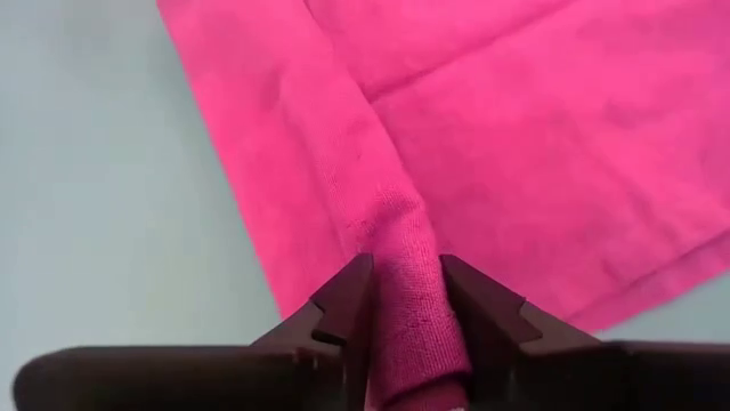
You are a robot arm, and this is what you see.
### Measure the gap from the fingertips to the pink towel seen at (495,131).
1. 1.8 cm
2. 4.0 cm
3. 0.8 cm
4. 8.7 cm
4.

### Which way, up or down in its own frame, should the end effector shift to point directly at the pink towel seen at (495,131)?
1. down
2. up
2.

